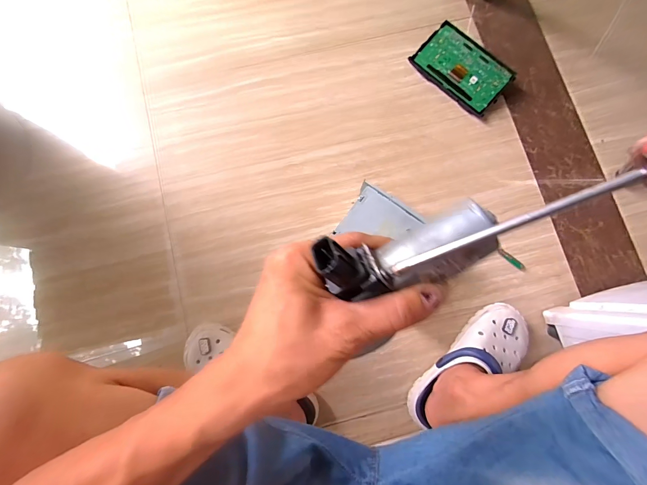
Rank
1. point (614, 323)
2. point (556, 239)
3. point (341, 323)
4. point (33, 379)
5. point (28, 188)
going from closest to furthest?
point (341, 323) → point (33, 379) → point (614, 323) → point (556, 239) → point (28, 188)

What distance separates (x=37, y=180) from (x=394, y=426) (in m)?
1.077

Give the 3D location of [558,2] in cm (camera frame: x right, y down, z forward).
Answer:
(50.9, -52.0, 68.5)

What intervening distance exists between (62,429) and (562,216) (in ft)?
2.560

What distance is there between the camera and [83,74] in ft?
4.101

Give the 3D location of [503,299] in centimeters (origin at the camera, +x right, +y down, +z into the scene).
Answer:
(35.3, 11.2, 62.1)

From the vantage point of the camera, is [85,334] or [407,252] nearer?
[407,252]

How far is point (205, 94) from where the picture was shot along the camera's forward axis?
28.18 inches

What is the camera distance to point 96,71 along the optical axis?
1270 millimetres

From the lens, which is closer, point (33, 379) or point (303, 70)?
point (33, 379)

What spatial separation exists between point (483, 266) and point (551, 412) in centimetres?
34.5

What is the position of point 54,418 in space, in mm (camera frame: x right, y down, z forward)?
(-185, 121, 217)

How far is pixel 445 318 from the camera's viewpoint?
0.635m

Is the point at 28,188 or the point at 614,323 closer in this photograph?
the point at 614,323

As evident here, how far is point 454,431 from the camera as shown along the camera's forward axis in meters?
0.366

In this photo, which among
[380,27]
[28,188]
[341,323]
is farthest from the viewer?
[28,188]

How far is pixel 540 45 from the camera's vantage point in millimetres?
667

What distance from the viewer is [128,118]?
4.699ft

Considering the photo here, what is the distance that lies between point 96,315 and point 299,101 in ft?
2.022

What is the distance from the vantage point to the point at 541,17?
70.7cm

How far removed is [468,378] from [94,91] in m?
1.656

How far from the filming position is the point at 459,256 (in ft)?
0.579

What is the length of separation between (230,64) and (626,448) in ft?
2.900
